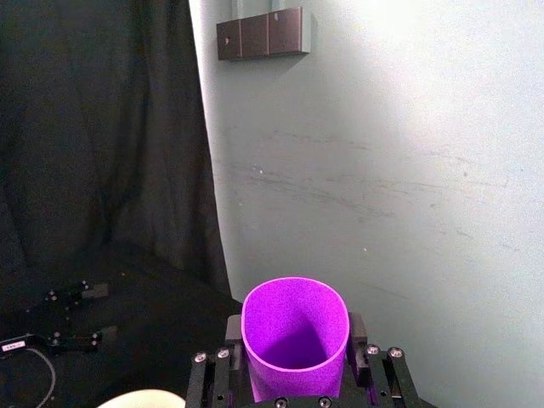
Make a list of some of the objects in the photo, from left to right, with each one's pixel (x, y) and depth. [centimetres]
- black curtain: [104, 141], 84.8 cm
- brown wall switch: [229, 32], 83.6 cm
- brown wall switch: [254, 31], 78.4 cm
- brown wall switch: [290, 29], 72.4 cm

